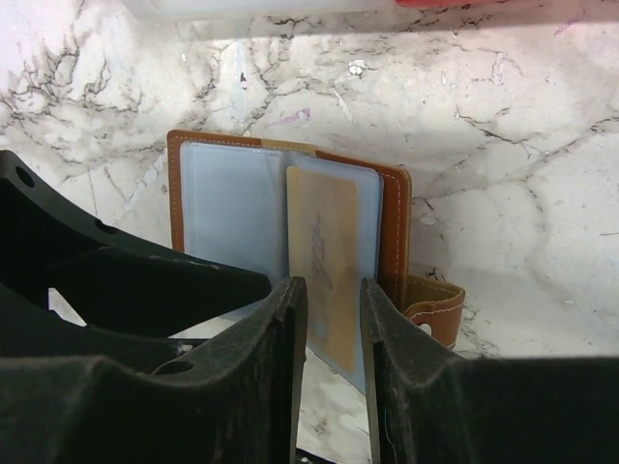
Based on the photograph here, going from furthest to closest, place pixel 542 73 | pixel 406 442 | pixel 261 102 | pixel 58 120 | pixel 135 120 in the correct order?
pixel 58 120
pixel 135 120
pixel 261 102
pixel 542 73
pixel 406 442

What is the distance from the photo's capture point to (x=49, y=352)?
0.105m

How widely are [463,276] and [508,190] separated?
42mm

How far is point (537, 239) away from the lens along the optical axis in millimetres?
162

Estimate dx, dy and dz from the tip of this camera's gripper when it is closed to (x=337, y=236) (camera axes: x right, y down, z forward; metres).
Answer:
(0.003, -0.018, 0.019)

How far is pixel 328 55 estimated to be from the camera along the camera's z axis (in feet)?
0.616

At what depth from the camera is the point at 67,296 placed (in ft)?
0.546

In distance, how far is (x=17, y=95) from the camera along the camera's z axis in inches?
11.81

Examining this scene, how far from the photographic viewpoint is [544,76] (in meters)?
0.149

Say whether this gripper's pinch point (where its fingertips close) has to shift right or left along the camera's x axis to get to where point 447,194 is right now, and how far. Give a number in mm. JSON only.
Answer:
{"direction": "right", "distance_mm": 51}

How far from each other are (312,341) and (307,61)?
130 millimetres

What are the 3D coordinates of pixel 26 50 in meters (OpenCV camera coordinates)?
(-0.181, -0.117, 0.285)

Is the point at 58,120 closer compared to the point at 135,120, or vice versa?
the point at 135,120

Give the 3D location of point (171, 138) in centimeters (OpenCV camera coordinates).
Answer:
(-7.3, -5.0, 23.0)

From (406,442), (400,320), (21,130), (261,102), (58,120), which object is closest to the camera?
(406,442)

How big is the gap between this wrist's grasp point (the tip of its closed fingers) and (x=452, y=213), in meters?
0.066

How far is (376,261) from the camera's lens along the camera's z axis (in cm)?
15.6

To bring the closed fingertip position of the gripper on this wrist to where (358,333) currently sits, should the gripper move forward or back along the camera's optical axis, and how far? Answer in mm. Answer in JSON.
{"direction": "forward", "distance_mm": 26}

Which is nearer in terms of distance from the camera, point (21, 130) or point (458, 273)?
point (458, 273)

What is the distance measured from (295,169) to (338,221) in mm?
33

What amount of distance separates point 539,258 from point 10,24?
1.125ft

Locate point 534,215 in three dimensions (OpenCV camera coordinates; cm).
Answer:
(9.0, -0.7, 16.1)

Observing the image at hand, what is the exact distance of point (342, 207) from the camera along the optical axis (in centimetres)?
16.1

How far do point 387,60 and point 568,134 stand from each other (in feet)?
0.257

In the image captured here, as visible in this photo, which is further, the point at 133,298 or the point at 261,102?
the point at 261,102

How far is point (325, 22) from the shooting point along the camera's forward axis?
185mm
